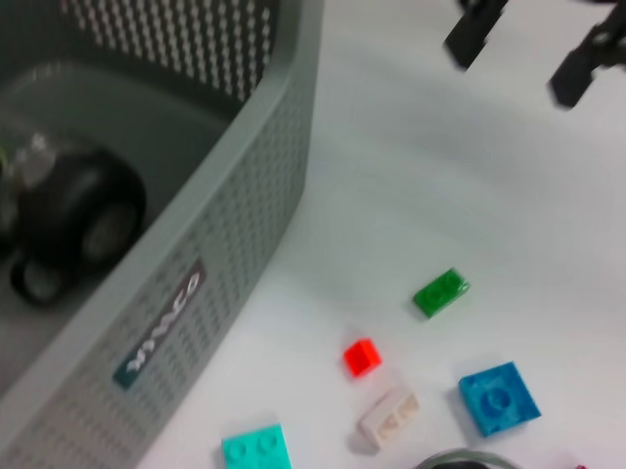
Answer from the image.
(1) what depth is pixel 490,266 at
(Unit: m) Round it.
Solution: Approximately 0.37 meters
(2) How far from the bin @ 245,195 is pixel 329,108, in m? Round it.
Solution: Approximately 0.19 meters
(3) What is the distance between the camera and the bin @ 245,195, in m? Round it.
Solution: Approximately 0.26 meters
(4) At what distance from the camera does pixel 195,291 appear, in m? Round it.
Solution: Approximately 0.25 meters
